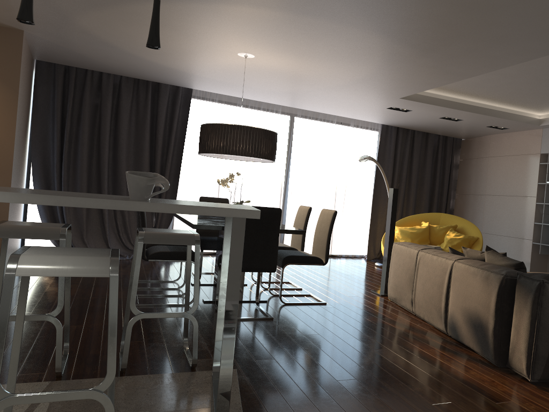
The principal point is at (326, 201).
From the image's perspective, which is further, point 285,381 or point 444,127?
point 444,127

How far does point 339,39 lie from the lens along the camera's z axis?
4212 mm

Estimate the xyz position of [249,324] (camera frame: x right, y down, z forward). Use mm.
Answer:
(-634, 1006, 3860)

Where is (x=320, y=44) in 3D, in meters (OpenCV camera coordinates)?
(-0.05, -1.46, 4.37)

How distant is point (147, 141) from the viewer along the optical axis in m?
6.85

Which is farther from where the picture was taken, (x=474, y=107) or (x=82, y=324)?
(x=474, y=107)

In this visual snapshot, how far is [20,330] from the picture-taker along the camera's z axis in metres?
1.88

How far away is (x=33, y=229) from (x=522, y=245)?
281 inches

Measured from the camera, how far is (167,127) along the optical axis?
7073mm

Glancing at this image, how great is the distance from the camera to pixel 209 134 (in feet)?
15.2

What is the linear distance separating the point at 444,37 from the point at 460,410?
9.37 ft

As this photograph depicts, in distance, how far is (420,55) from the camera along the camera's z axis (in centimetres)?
445

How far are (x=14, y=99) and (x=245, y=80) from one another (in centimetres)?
254

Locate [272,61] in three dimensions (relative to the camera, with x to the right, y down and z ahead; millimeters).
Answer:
(-578, -1509, 5090)

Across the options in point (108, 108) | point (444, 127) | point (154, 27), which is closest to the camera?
point (154, 27)

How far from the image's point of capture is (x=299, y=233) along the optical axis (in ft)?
14.6

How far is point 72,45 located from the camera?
17.0 ft

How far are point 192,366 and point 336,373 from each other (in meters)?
0.88

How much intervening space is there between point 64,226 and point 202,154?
241 cm

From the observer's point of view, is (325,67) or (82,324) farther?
(325,67)

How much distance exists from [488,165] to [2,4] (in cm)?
742

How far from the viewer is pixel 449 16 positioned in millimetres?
3490

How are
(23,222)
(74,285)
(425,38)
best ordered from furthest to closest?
(74,285)
(425,38)
(23,222)
